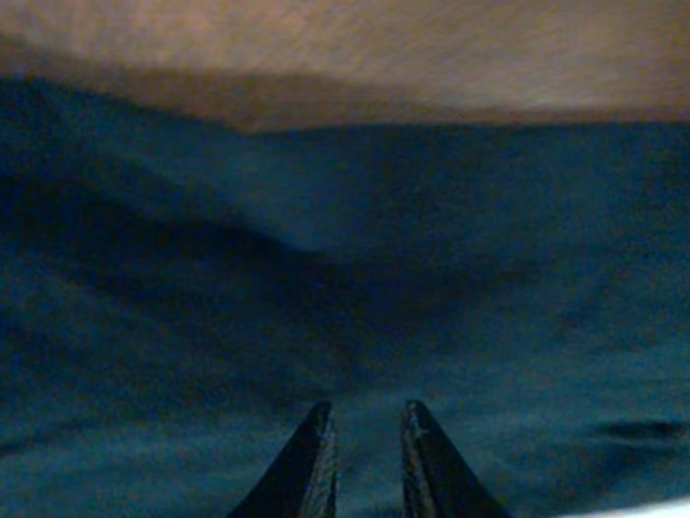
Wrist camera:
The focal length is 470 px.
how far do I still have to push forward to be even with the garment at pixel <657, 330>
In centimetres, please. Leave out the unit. 6.5
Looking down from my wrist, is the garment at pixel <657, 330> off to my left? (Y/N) N
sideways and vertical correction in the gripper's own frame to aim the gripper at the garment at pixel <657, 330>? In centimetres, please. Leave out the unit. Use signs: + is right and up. [10.1, -2.2]
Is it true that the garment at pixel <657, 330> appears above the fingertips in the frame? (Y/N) Y
